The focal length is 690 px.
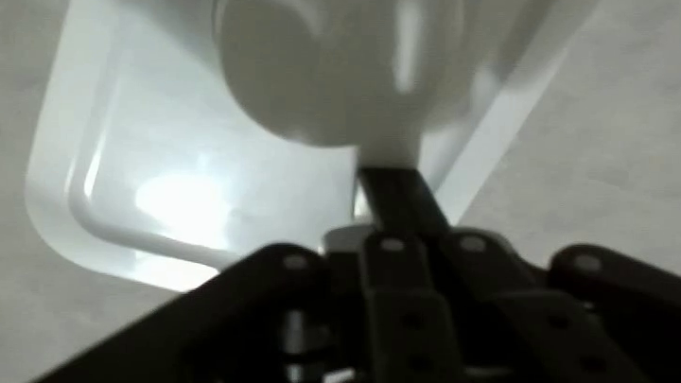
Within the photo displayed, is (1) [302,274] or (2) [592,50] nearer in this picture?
(1) [302,274]

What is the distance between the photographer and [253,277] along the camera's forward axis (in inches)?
4.56

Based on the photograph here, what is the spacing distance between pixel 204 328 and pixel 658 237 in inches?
16.76

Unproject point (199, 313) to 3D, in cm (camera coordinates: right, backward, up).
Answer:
(-2.2, -10.5, -1.8)

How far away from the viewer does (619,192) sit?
436 mm

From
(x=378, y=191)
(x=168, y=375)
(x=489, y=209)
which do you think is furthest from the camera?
(x=489, y=209)

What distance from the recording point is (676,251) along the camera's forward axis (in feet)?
1.561

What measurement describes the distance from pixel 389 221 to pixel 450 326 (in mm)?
44

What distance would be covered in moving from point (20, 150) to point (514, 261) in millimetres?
316

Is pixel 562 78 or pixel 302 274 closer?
pixel 302 274

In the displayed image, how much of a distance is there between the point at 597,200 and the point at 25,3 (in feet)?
1.119

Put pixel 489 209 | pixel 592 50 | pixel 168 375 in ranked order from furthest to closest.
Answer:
pixel 489 209 → pixel 592 50 → pixel 168 375

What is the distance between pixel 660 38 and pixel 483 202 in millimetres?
130

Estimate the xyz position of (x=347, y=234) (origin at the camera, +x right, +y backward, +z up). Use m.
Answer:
(0.001, -0.152, -0.009)

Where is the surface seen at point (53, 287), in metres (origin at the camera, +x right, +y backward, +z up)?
(-0.184, -0.436, -0.061)

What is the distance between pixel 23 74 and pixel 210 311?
0.923 ft

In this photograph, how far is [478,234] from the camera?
135mm

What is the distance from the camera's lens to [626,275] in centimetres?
12.3

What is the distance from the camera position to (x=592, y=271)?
12.3 centimetres

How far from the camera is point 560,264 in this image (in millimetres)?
128

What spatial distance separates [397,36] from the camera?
6.01 inches

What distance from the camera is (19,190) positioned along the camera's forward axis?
1.253ft

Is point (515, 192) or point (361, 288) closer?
point (361, 288)
